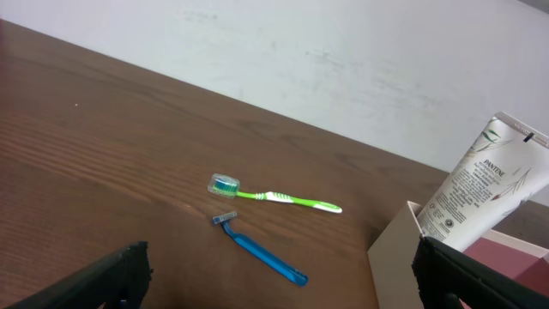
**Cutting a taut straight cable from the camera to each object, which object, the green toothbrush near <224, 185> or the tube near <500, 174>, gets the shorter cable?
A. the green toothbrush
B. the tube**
B.

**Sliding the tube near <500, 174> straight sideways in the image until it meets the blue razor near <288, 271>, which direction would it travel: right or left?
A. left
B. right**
A.

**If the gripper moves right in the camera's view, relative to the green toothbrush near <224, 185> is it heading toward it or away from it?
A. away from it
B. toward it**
A.

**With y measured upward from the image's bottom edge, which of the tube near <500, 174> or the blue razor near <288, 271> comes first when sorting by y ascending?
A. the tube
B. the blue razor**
B.

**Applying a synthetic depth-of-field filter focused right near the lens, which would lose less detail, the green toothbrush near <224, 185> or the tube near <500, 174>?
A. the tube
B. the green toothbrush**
A.

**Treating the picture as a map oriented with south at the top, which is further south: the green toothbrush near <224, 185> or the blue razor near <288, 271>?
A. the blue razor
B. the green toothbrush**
B.

